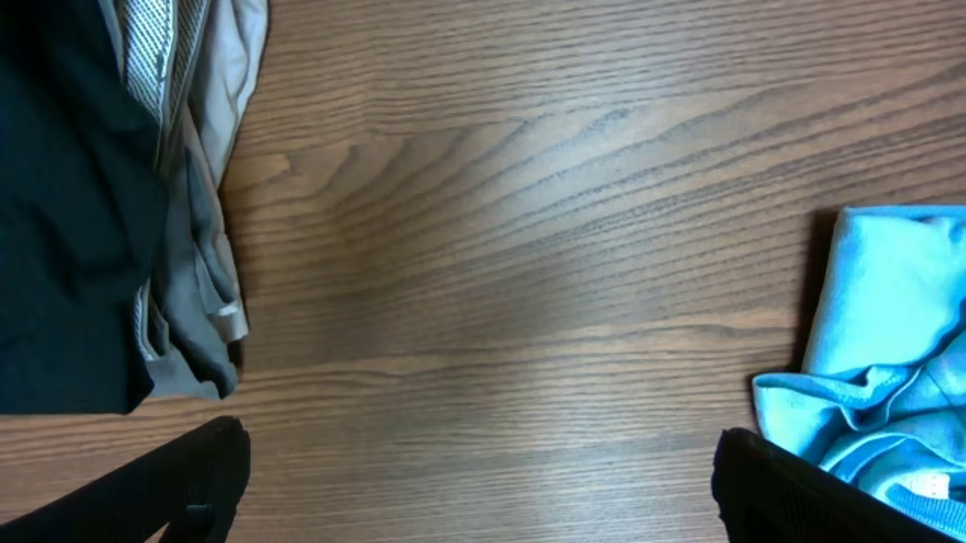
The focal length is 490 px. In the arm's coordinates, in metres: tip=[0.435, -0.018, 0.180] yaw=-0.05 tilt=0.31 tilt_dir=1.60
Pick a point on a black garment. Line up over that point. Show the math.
Black garment: at (82, 187)
Spot straight below the gripper: (491, 283)
Offset right in the picture ≈ -0.133 m
Offset up in the picture ≈ 0.050 m
Picture right, in the arm's axes = (cos(yaw), sin(yaw)) = (cos(-0.05), sin(-0.05)) = (0.999, -0.050)
Picture up, in the arm's axes = (-sin(yaw), cos(yaw)) = (0.050, 0.999)
Move = offset right * picture right + offset up * picture up = -0.133 * (0.999, -0.050) + 0.050 * (0.050, 0.999) = (-0.130, 0.057) m
New position = tip + move = (0.435, -0.018) + (-0.130, 0.057) = (0.305, 0.039) m
Distance to move = sqrt((-0.130)^2 + 0.057^2) = 0.142 m
Lined up to begin with (within 0.02 m)? 0.142 >= 0.02, so no
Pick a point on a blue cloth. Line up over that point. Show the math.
Blue cloth: at (864, 414)
Spot straight below the gripper: (491, 283)
Offset right in the picture ≈ 0.199 m
Offset up in the picture ≈ -0.062 m
Picture right, in the arm's axes = (cos(yaw), sin(yaw)) = (cos(-0.05), sin(-0.05)) = (0.999, -0.050)
Picture up, in the arm's axes = (-sin(yaw), cos(yaw)) = (0.050, 0.999)
Move = offset right * picture right + offset up * picture up = 0.199 * (0.999, -0.050) + (-0.062) * (0.050, 0.999) = (0.196, -0.072) m
New position = tip + move = (0.435, -0.018) + (0.196, -0.072) = (0.631, -0.090) m
Distance to move = sqrt(0.196^2 + (-0.072)^2) = 0.209 m
Lined up to begin with (within 0.02 m)? 0.209 >= 0.02, so no
